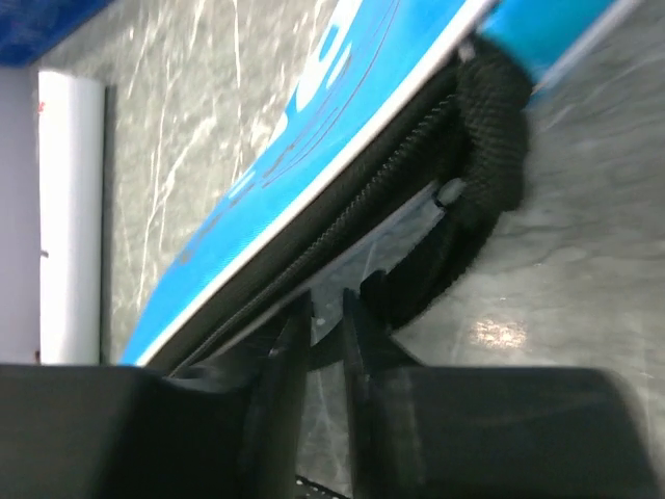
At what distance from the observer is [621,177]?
196 millimetres

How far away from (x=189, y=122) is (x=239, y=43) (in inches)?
3.75

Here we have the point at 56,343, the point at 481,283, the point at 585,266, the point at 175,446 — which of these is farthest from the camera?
the point at 56,343

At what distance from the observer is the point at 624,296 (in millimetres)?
198

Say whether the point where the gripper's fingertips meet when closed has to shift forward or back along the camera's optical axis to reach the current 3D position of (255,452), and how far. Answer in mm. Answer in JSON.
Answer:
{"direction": "back", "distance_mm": 90}

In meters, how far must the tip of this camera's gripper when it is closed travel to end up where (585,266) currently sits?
0.143

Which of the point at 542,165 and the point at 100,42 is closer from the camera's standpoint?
the point at 542,165

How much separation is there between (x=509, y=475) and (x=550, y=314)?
0.216m

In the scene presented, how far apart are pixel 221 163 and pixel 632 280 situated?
321mm

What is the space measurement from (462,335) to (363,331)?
165mm

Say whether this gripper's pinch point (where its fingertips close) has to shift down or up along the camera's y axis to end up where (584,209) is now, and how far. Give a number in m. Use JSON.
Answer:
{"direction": "up", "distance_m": 0.038}

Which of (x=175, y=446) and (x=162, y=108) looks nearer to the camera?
(x=175, y=446)

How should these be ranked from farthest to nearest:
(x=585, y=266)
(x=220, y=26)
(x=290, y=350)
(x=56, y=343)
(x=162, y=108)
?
1. (x=56, y=343)
2. (x=162, y=108)
3. (x=220, y=26)
4. (x=585, y=266)
5. (x=290, y=350)

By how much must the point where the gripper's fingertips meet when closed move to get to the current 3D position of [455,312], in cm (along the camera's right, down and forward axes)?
(7.6, 2.1, 10.1)

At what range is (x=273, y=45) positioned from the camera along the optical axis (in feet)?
1.073

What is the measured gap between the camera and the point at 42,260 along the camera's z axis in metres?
0.486

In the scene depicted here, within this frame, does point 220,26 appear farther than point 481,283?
Yes

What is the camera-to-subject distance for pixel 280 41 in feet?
1.059

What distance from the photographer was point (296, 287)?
10.7 centimetres

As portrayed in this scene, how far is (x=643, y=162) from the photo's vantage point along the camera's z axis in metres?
0.190

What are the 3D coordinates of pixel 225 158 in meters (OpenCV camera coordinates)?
(-0.104, -0.081, 0.370)

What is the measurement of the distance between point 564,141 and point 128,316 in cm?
49.4

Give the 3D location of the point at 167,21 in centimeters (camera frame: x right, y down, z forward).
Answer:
(-17.6, -23.1, 41.2)

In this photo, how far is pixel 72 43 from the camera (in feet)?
1.793

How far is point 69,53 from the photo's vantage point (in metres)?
0.555

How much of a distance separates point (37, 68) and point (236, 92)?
482 mm

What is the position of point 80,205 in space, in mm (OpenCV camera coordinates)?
(-310, -50, 482)
